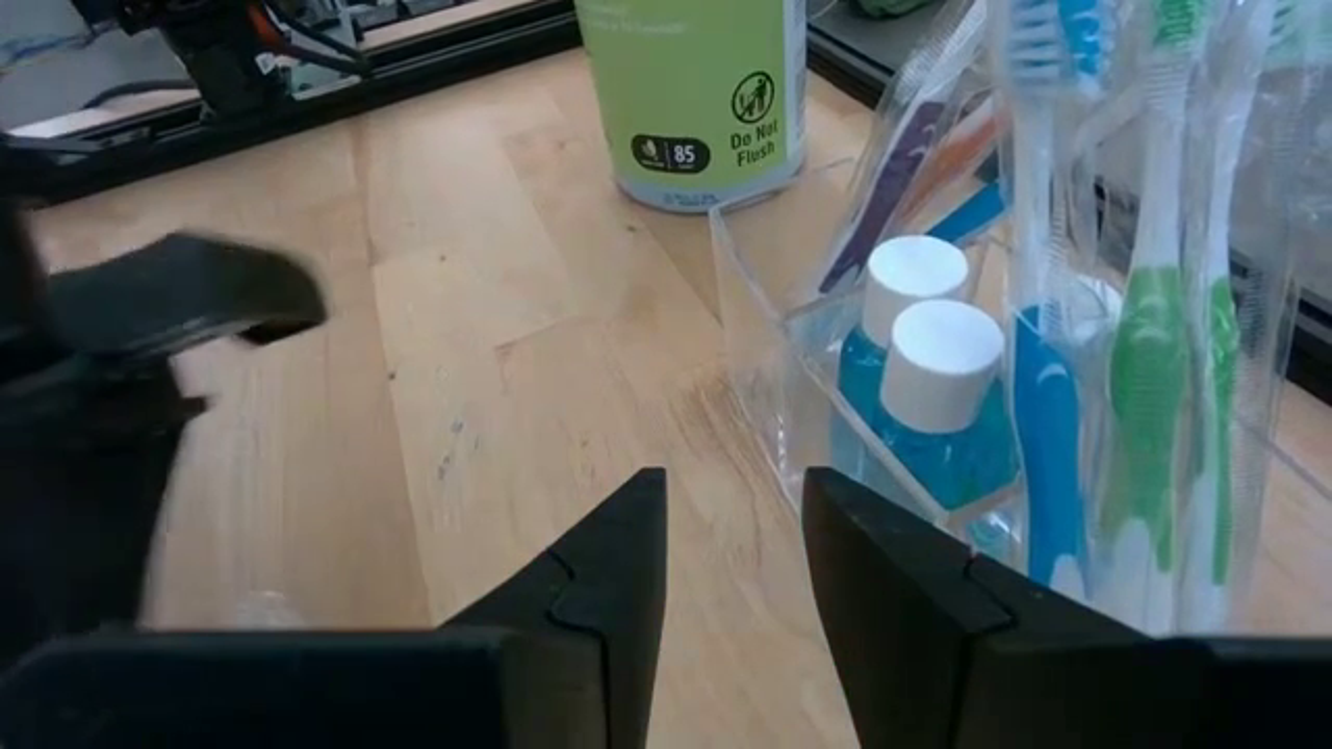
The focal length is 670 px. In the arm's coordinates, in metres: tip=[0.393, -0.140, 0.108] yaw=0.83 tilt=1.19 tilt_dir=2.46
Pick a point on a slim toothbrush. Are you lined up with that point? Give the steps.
Slim toothbrush: at (1149, 350)
Going straight down, the gripper lands at: (768, 731)
Error right in the picture ≈ 0.077 m
Error up in the picture ≈ 0.024 m
Picture right, in the arm's axes = (cos(yaw), sin(yaw)) = (cos(0.83), sin(0.83)) = (0.675, 0.738)
Picture up, in the arm's axes = (-sin(yaw), cos(yaw)) = (-0.738, 0.675)
Move = error right × picture right + error up × picture up = 0.077 × (0.675, 0.738) + 0.024 × (-0.738, 0.675) = (0.034, 0.073) m
New position = tip + move = (0.393, -0.140) + (0.034, 0.073) = (0.427, -0.067) m
Length of the move = √(0.034² + 0.073²) = 0.081 m
Lined up (within 0.02 m)? 0.081 ≥ 0.02, so no
